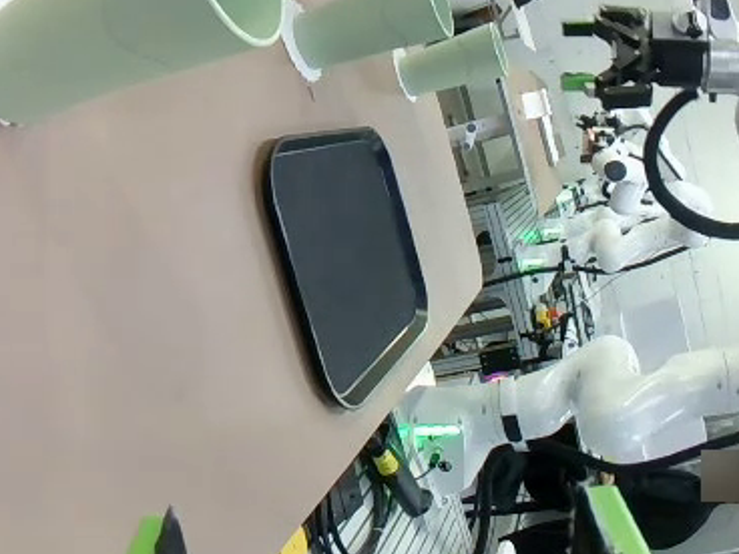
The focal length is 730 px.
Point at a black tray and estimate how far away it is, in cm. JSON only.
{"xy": [352, 271], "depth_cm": 76.0}
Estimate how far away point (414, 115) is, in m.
1.12
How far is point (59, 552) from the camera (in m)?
0.33
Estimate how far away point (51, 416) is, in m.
0.35
